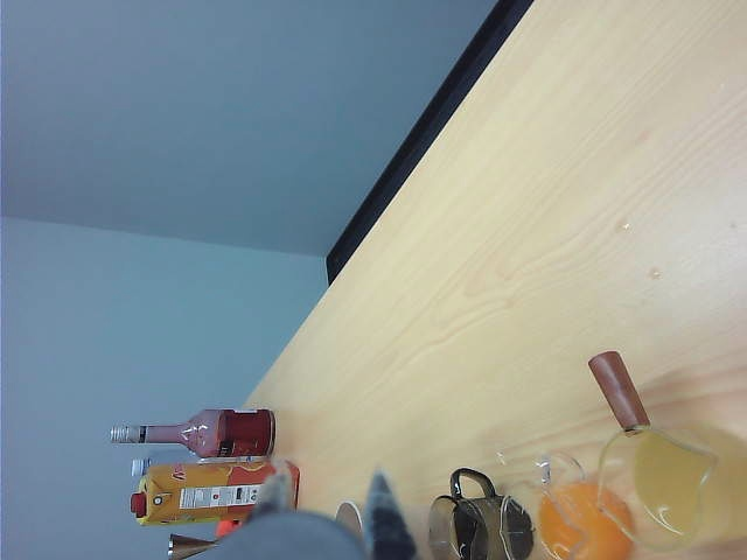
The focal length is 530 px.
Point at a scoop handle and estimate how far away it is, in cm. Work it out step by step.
Position in the image: (608, 366)
Endpoints: (606, 398), (633, 385)
Span in pixels = sqrt((633 - 606)^2 + (398 - 385)^2) = 30 px
Actual span ≈ 1.7 cm
Depth = focal length * actual span / span in pixels = 530 * 1.7 / 30 = 30.0 cm
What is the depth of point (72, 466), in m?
1.887
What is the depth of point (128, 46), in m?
1.622
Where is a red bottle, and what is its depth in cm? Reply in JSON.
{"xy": [227, 432], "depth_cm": 99.1}
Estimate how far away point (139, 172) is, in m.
2.091
